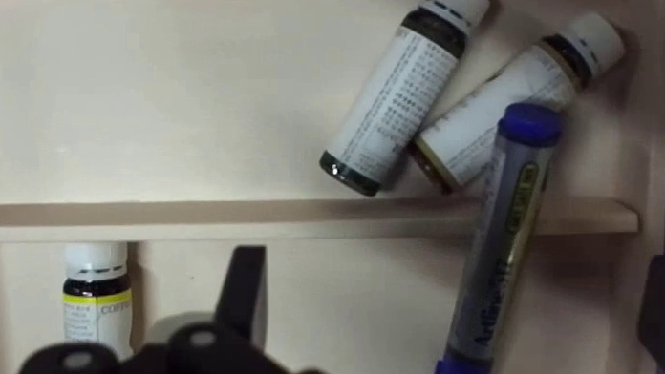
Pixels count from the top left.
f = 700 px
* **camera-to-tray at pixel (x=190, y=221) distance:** 24.4 cm
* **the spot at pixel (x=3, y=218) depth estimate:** 24.8 cm
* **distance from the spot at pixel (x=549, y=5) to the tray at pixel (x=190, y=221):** 14.9 cm
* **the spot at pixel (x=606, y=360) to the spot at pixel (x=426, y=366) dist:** 7.0 cm
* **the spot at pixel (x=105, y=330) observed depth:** 24.7 cm
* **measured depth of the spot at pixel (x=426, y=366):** 27.5 cm
